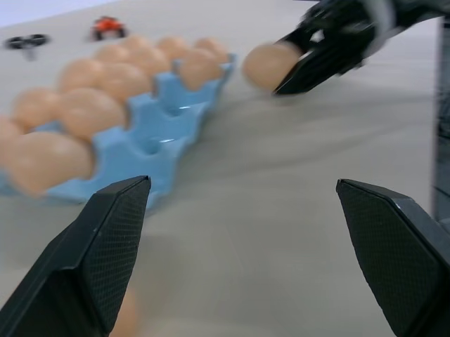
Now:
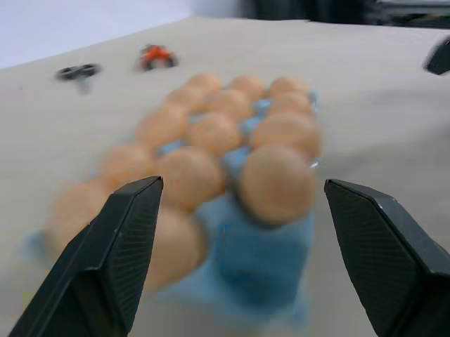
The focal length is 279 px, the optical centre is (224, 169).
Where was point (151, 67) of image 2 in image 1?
[102, 37]
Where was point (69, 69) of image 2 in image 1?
[18, 39]
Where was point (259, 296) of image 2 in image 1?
moved
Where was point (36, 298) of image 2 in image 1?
on the gripper
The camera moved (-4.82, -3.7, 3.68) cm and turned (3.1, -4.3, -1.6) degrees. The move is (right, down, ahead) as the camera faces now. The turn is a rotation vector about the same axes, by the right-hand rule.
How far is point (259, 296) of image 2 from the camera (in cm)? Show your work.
Match in image 1: it moved, so can't triangulate
Depth ≈ 11.7 cm
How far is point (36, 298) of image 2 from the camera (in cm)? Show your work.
Match in image 1: it moves with the camera, so can't triangulate
Depth ≈ 5.5 cm
